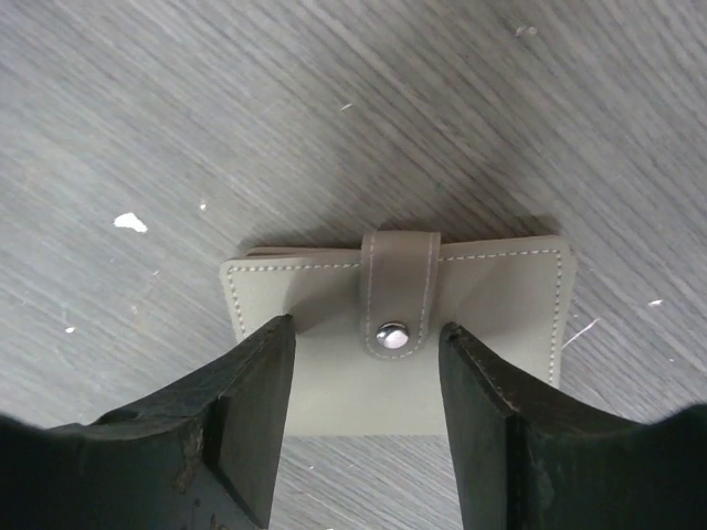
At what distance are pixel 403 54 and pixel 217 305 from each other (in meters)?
0.105

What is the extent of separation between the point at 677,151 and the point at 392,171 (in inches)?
2.97

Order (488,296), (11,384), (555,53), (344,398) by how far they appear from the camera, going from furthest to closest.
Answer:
(11,384)
(344,398)
(488,296)
(555,53)

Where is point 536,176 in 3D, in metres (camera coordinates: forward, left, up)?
(0.130, -0.051, 0.025)

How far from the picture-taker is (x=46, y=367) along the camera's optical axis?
0.204 m

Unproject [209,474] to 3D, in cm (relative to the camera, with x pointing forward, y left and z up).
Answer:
(7.2, 2.1, -3.1)

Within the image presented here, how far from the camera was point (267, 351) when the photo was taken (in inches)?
4.45

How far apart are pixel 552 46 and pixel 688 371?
0.121 m

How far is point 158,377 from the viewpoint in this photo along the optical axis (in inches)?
7.79

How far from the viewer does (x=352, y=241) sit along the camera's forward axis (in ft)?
0.492

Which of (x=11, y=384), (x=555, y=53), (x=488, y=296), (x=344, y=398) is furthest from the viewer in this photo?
(x=11, y=384)

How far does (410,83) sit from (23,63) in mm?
106

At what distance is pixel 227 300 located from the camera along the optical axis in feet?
0.508

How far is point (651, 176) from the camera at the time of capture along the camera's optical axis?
125mm

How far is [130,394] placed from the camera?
0.206 meters

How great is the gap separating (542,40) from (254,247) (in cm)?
10.1

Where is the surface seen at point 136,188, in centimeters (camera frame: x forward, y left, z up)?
(15.1, 6.7, 2.4)

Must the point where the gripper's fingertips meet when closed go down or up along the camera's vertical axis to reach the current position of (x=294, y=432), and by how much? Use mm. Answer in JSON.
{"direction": "down", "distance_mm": 42}

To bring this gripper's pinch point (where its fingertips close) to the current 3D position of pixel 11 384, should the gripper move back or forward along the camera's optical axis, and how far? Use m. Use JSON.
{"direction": "forward", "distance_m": 0.065}

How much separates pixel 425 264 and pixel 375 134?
0.038 metres

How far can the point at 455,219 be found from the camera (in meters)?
0.141

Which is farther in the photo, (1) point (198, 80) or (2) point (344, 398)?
(2) point (344, 398)

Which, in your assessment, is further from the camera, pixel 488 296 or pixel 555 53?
pixel 488 296

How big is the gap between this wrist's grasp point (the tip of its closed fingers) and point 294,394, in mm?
39

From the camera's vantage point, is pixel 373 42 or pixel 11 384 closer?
pixel 373 42

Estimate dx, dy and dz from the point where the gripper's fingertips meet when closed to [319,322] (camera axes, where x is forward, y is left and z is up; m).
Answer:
(0.002, 0.014, 0.002)

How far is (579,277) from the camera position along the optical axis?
14.5cm
